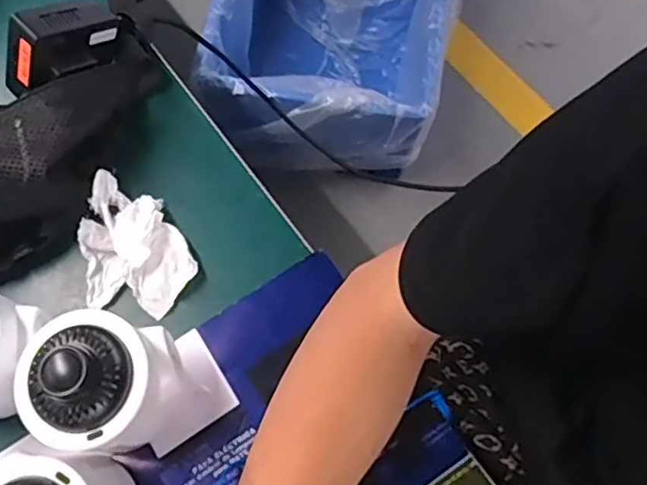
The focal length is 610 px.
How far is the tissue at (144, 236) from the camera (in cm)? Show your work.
Opposite edges: (101, 168), (100, 309)
Real span ≈ 10.4 cm
Apparent span = √((101 − 100)² + (309 − 168)²) = 141 px
Depth = focal length × real span / apparent span = 610 × 10.4 / 141 = 45.0 cm
